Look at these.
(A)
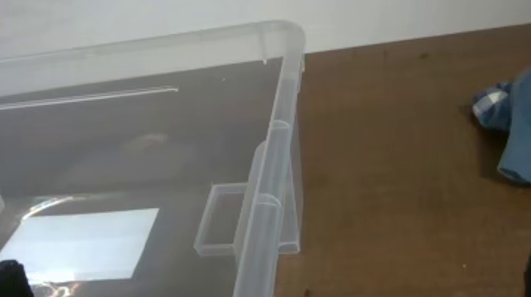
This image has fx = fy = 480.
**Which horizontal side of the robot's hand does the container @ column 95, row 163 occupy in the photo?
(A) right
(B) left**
B

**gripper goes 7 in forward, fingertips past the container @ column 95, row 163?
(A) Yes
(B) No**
B

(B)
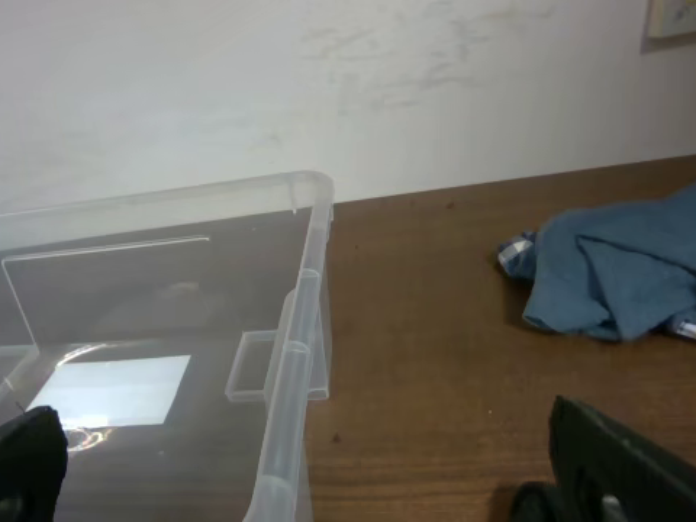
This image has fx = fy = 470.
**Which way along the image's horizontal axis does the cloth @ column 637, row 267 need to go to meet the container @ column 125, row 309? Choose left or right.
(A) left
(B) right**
A

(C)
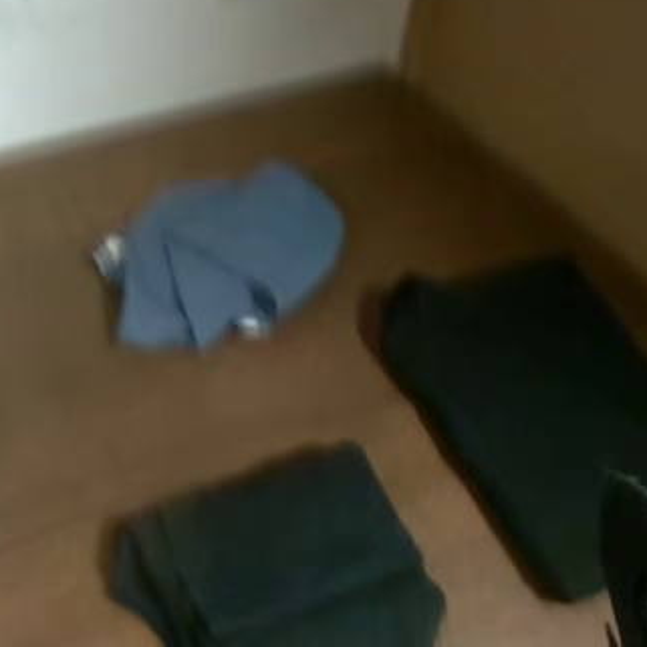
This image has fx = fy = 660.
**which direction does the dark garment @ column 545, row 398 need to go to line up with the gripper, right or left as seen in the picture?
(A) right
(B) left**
B

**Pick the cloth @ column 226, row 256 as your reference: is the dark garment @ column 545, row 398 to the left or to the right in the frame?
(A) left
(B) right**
B

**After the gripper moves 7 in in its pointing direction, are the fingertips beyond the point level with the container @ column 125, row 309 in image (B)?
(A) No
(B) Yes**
A

